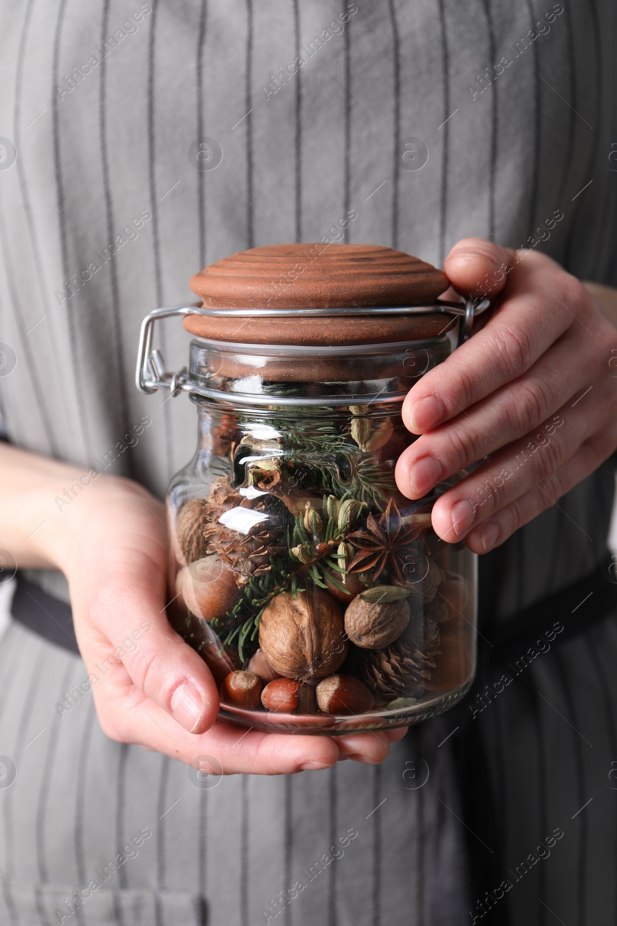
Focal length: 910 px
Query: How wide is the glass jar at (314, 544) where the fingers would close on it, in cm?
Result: 10.6 cm.
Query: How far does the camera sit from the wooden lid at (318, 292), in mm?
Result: 301 mm.
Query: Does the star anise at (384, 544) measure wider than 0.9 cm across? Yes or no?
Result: Yes.
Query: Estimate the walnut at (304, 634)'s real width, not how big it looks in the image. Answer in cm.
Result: 3.0 cm.
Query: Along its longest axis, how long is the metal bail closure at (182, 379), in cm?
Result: 13.4 cm.
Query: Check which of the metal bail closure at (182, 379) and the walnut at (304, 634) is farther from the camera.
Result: The metal bail closure.
